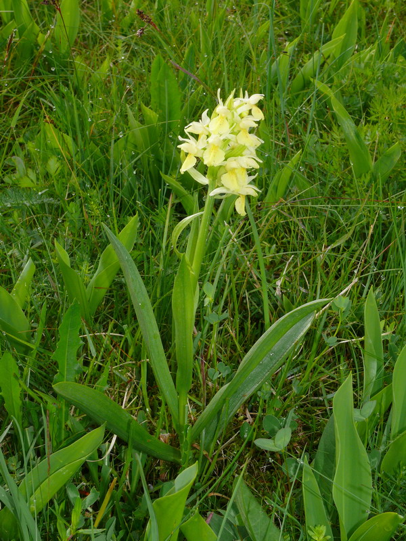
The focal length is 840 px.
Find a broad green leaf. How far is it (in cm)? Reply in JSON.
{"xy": [147, 324], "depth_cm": 41.8}
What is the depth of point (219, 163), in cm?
40.3
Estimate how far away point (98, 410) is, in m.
0.40
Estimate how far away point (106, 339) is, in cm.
48.1
